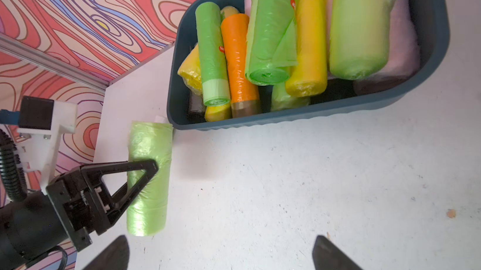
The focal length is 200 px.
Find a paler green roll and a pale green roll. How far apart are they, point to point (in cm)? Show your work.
Paler green roll: at (207, 13), depth ≈ 31.2 cm
Pale green roll: at (362, 8), depth ≈ 19.0 cm
Offset across the image ≈ 17.0 cm
Depth offset = 31.2 − 19.0 = 12.2 cm
Total distance = √(offset across the image² + depth offset²) = √(17.0² + 12.2²) = 20.9 cm
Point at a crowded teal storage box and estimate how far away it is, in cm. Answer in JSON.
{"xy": [428, 10], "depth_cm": 17.9}
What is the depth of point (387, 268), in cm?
20.3
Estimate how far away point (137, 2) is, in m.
0.471
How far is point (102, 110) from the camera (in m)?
0.713
